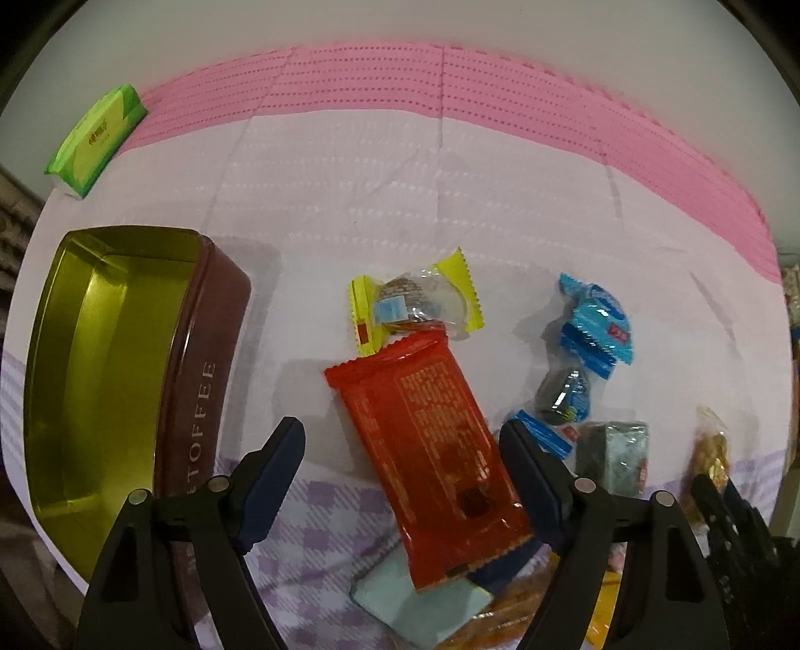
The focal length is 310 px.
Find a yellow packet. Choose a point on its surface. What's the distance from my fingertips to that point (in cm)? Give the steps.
Where the fingertips would meet: pixel (400, 418), depth ≈ 13.1 cm
Yellow packet: pixel (434, 296), depth ≈ 14.1 cm
Ahead = object depth − fingertip depth = 14.1 − 13.1 = 1.0 cm
Right of the fingertips ≈ 1.6 cm
Down from the fingertips ≈ -5.4 cm
Straight-line distance = √(ahead² + right² + down²) = √(1.0² + 1.6² + (-5.4)²) = 5.7 cm
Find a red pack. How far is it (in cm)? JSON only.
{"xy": [420, 425], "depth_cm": 13.1}
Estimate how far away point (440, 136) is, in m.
0.183
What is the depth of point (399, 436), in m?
0.130
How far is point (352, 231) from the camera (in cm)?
16.4
